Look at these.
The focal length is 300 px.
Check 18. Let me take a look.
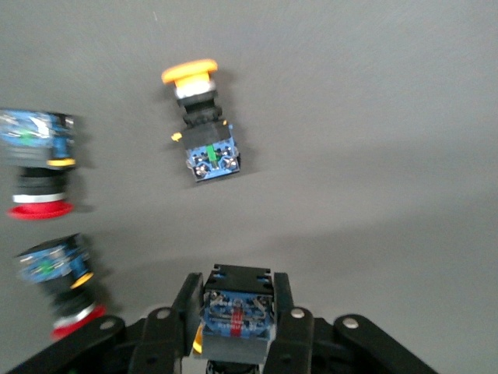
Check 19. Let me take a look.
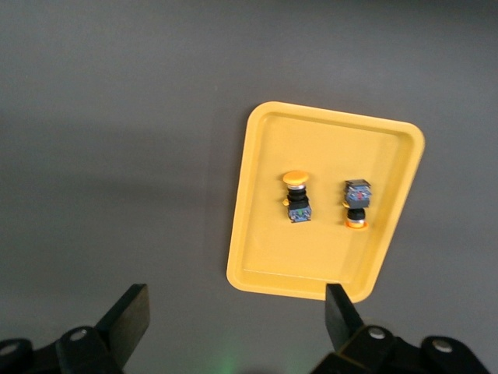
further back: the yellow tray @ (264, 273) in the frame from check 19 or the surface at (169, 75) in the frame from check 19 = The yellow tray @ (264, 273) in the frame from check 19.
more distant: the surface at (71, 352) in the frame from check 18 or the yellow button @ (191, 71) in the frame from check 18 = The yellow button @ (191, 71) in the frame from check 18.
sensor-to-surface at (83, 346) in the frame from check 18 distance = 10 cm.
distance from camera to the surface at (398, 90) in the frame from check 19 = 45 cm.
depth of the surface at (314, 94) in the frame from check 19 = 45 cm.
